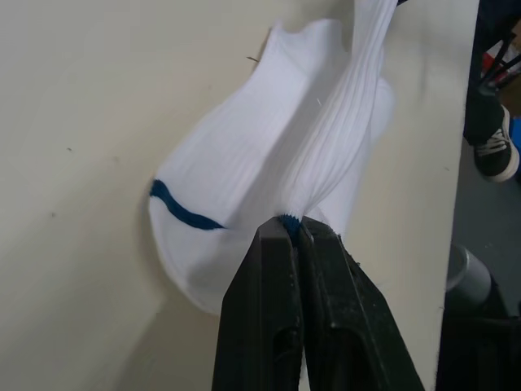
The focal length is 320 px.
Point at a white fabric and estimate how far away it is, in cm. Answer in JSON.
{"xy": [241, 173], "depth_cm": 13.4}
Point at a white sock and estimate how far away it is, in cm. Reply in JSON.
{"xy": [223, 175], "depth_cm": 13.1}
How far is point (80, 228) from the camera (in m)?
0.114
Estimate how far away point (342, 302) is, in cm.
6.1
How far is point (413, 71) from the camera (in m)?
0.272
